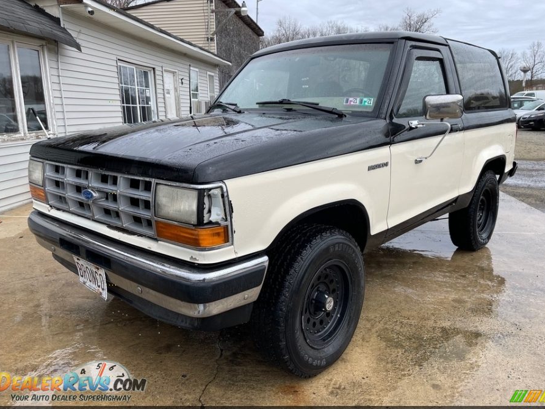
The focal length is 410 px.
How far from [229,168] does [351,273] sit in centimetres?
116

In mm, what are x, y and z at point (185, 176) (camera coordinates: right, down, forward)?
(-382, -122, 1786)

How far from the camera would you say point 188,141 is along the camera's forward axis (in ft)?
7.03

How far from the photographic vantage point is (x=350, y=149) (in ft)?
7.83

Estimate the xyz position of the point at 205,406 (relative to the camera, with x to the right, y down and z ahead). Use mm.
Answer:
(-360, 1098, 2228)

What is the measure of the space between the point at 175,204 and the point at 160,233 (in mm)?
188

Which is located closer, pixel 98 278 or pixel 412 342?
pixel 98 278

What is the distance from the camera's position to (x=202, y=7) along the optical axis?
1639 centimetres

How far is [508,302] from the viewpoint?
3307 millimetres

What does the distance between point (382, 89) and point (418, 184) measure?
78 centimetres

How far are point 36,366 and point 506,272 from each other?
3.98 metres

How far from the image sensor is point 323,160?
2.25 m

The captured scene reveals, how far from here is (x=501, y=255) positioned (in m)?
4.34

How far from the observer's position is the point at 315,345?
242 cm

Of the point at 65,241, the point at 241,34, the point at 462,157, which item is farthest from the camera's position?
the point at 241,34

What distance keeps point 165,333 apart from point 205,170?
1.64 meters

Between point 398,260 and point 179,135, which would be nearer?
point 179,135

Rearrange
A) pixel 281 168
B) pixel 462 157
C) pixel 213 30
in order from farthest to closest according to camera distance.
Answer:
1. pixel 213 30
2. pixel 462 157
3. pixel 281 168

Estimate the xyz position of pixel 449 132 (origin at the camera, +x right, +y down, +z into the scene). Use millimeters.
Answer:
(1463, -592, 3320)

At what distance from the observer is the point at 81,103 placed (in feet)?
25.4

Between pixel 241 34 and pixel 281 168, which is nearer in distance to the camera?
pixel 281 168

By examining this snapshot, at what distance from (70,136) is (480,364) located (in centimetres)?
302

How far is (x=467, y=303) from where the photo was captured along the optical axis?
3309 millimetres
